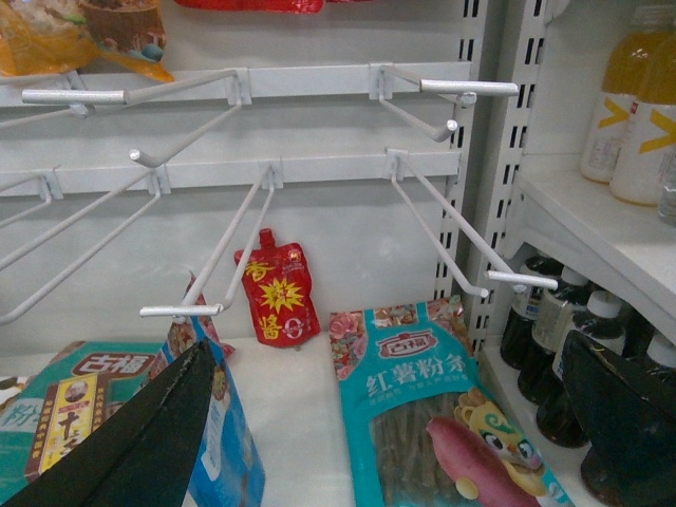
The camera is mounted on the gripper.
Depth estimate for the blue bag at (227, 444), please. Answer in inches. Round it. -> Its depth is about 15 in.
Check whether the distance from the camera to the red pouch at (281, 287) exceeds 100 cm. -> No.
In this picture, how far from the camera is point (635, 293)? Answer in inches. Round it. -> Point (635, 293) sits about 14 in away.
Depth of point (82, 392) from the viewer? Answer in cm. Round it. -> It's about 47 cm away.
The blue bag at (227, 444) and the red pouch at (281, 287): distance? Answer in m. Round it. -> That's roughly 0.25 m.
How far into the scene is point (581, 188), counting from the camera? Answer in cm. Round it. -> Point (581, 188) sits about 49 cm away.
